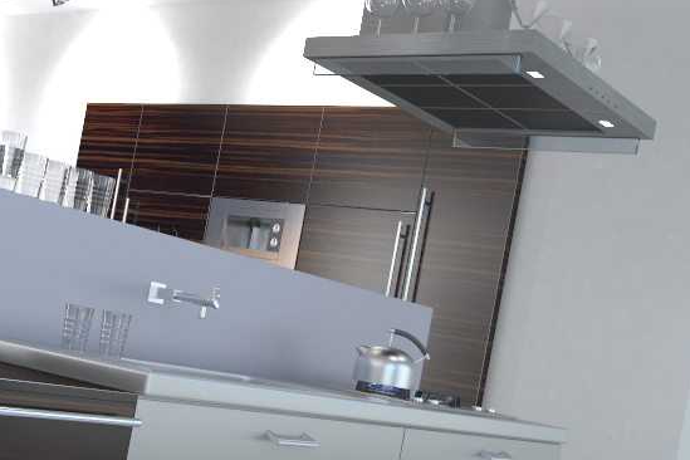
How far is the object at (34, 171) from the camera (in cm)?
309.6
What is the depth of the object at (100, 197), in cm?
329.4
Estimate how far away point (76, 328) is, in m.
2.804
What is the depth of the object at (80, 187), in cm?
322.8
